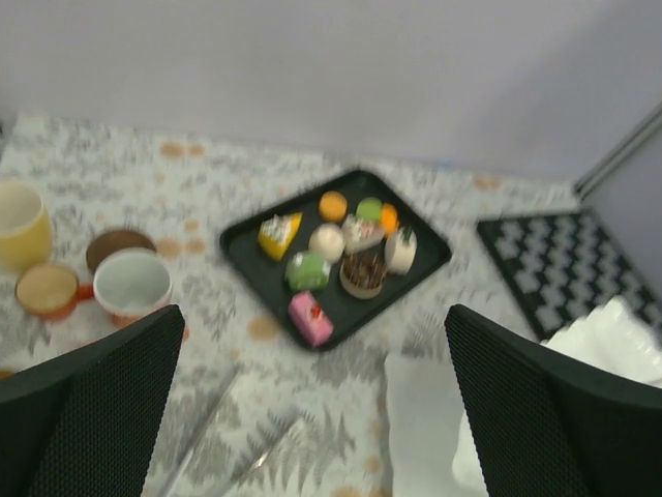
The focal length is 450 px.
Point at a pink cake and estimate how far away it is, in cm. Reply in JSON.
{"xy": [312, 323], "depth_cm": 59.1}
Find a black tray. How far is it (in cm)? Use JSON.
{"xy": [349, 311], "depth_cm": 66.2}
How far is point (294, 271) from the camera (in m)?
0.634
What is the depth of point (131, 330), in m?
0.116
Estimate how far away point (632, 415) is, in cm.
6.1
